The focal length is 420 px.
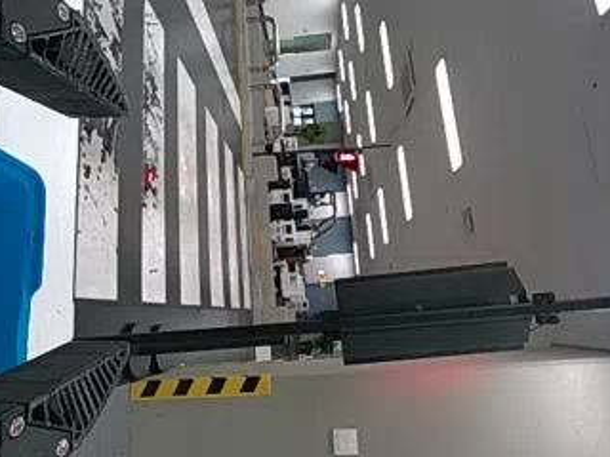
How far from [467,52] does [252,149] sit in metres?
3.733

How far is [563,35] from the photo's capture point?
8.501ft

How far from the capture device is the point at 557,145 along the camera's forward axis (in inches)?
106.85

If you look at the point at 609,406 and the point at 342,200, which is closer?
the point at 609,406

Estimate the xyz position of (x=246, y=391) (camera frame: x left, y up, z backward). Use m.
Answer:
(0.313, -0.865, -2.175)

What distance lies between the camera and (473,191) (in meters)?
3.953

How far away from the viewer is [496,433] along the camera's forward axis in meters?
2.175

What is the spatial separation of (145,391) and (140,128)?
1.633 meters

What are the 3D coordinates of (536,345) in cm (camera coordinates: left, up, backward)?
(-171.7, -87.5, -319.5)

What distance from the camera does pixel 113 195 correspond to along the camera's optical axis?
221.5cm

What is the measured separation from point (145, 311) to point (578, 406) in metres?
2.439

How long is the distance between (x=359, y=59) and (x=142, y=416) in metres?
6.843

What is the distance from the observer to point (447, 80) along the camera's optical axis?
14.230 feet

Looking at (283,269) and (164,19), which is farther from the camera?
(283,269)

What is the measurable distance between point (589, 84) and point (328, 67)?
617.9 cm

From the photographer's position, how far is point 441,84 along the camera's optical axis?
174.09 inches

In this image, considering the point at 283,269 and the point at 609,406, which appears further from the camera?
the point at 283,269

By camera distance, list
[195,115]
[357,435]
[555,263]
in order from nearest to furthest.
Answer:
[357,435], [555,263], [195,115]

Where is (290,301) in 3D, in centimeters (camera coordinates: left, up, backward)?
(29.5, -141.3, -798.0)

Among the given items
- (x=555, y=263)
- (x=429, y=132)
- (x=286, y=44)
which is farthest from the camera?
(x=286, y=44)

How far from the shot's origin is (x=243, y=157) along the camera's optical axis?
642.6 centimetres

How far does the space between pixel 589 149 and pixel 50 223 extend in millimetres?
2762

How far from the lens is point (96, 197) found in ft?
6.655
